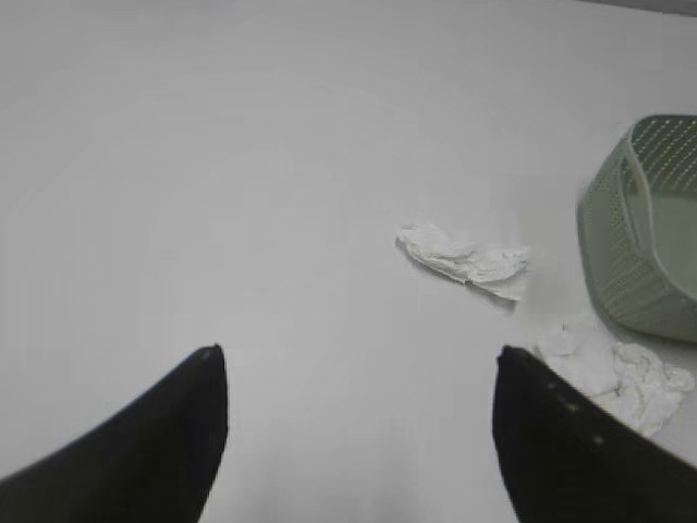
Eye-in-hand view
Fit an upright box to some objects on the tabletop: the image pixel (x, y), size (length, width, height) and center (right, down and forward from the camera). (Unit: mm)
1. crumpled white tissue: [500, 270], [101, 46, 28], [88, -5, 416] mm

